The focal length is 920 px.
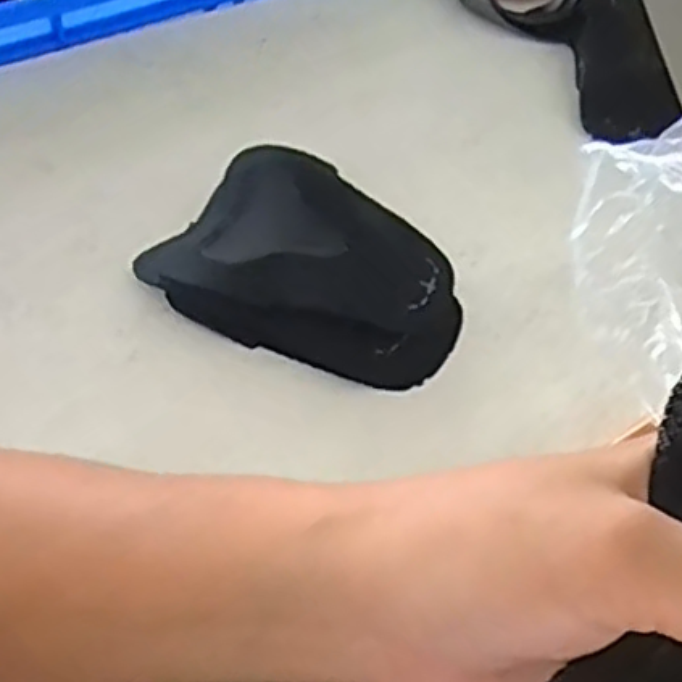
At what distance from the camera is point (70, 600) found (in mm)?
242

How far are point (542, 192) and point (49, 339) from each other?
11.35 inches

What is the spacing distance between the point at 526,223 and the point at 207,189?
181mm

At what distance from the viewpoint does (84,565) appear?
239 millimetres

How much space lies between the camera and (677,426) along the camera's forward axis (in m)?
0.19

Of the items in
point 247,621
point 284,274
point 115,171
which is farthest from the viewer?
point 115,171

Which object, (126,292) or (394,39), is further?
(394,39)

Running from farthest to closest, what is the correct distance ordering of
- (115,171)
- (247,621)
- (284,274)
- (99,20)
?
(99,20) → (115,171) → (284,274) → (247,621)

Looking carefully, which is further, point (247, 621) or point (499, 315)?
point (499, 315)

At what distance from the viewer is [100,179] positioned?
52.0 cm

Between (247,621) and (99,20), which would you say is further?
(99,20)

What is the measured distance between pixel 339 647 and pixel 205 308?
0.874 ft

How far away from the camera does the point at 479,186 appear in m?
0.54

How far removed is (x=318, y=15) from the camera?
0.66 metres

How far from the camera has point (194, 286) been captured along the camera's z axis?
0.45 m

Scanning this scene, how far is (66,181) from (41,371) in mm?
134

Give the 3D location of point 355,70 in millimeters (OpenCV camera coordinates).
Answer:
(10, -184, 624)

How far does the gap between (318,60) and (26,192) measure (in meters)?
0.22

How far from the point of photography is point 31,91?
576mm

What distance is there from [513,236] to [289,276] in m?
0.14

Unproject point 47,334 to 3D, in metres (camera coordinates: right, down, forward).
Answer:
(-0.145, -0.003, 0.453)

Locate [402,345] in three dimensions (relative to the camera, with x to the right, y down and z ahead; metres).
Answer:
(0.030, 0.002, 0.440)

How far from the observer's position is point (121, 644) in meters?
0.24
